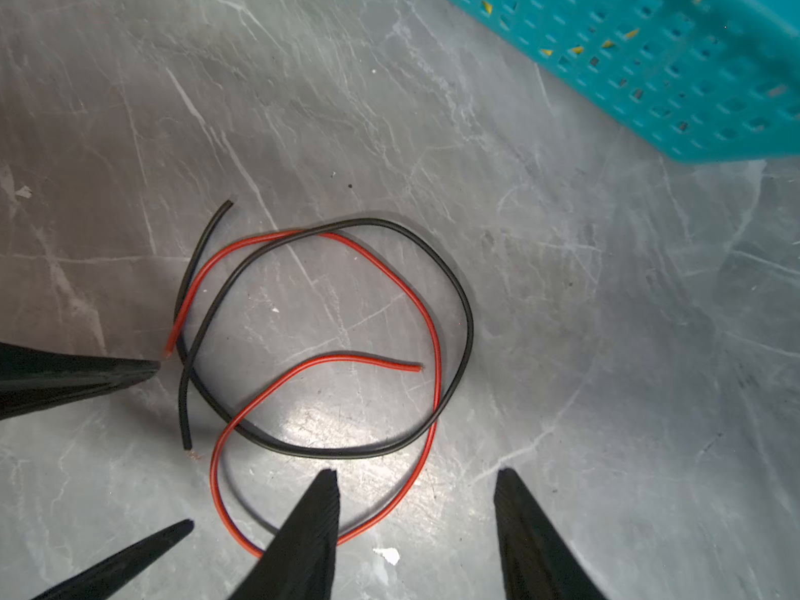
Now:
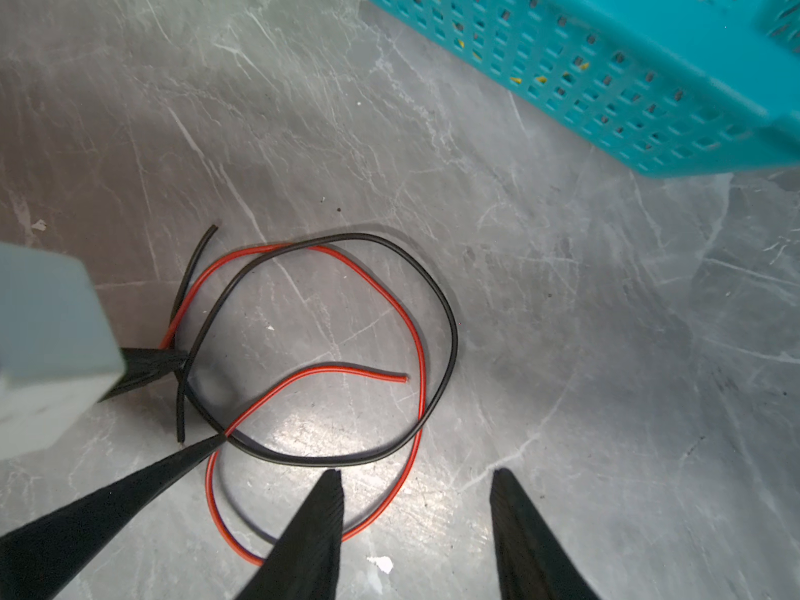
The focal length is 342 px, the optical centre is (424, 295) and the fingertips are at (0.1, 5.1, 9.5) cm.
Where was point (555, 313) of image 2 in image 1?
[576, 303]
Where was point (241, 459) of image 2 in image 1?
[243, 446]
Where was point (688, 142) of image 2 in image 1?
[736, 123]
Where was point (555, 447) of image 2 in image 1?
[570, 441]
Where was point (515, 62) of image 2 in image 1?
[549, 29]
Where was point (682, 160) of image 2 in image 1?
[724, 144]
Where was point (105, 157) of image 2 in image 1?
[96, 120]
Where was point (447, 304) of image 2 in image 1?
[462, 292]
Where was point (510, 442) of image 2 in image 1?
[523, 435]
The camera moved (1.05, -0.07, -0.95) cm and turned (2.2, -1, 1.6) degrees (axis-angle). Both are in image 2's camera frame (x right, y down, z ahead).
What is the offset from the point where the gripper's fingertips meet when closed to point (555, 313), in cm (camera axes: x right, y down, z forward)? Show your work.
Match in image 1: (576, 303)
Lens distortion: small
With the camera's turn undone = (576, 303) rotated by (-2.2, 1, -1.6) degrees = (584, 312)
Shift in x = 584 - 555 = 29 px
Pixels from centre = 584 - 424 = 160 px
Depth = (focal length · move right - pixels from centre · move ahead) / shift = (342 · 1.05 - 160 · (-0.95)) / 29 = (359.1 - (-152)) / 29 = 511.1 / 29 = 17.6 cm
Right of the camera = (x - centre x) · depth / focal length = (555 - 424) · 17.6 / 342 = 6.7 cm
Down from the camera = (y - centre y) · depth / focal length = (313 - 295) · 17.6 / 342 = 0.9 cm
From the fingertips = (right, down, depth) - fingertips = (6.7, 0.9, 17.6) - (0.1, 5.1, 9.5) = (6.6, -4.2, 8.1) cm
Between the fingers? no
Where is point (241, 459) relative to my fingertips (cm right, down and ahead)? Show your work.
Match in image 1: (243, 446)
Lens distortion: small
With the camera's turn undone = (243, 446) rotated by (-2.2, 1, -1.6) degrees = (252, 466)
Shift in x = 252 - 241 = 11 px
Pixels from centre = 252 - 424 = -172 px
Depth = (focal length · move right - pixels from centre · move ahead) / shift = (342 · 1.05 - (-172) · (-0.95)) / 11 = (359.1 - 163.4) / 11 = 195.7 / 11 = 17.8 cm
Right of the camera ≈ -9.5 cm
Down from the camera ≈ 8.0 cm
From the fingertips = (right, down, depth) - fingertips = (-9.5, 8.0, 17.8) - (0.1, 5.1, 9.5) = (-9.6, 2.9, 8.3) cm
Between the fingers? no
